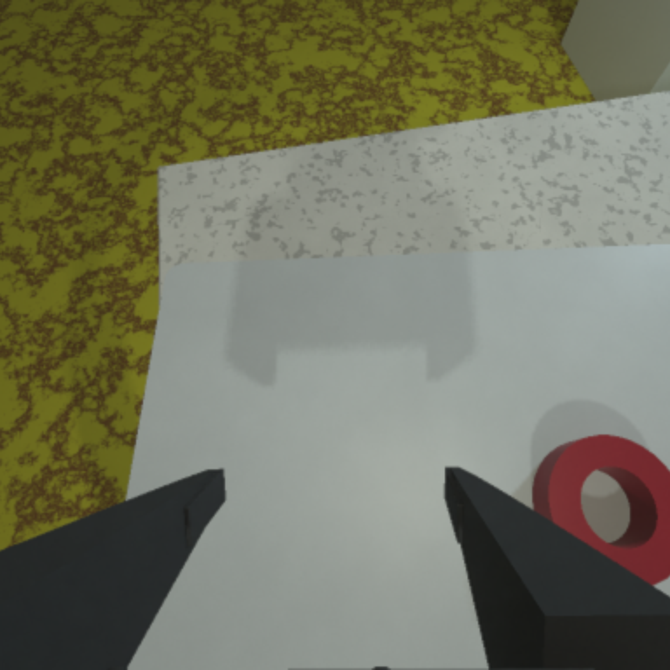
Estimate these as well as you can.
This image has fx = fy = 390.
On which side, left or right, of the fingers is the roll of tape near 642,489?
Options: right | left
right
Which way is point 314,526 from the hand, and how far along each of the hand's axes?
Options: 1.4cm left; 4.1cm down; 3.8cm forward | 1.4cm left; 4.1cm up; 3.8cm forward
1.4cm left; 4.1cm down; 3.8cm forward
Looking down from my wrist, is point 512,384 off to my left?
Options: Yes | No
No
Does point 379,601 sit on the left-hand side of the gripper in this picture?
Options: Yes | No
No
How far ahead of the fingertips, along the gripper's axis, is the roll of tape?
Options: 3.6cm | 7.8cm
3.6cm
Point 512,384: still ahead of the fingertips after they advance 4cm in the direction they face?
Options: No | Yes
Yes
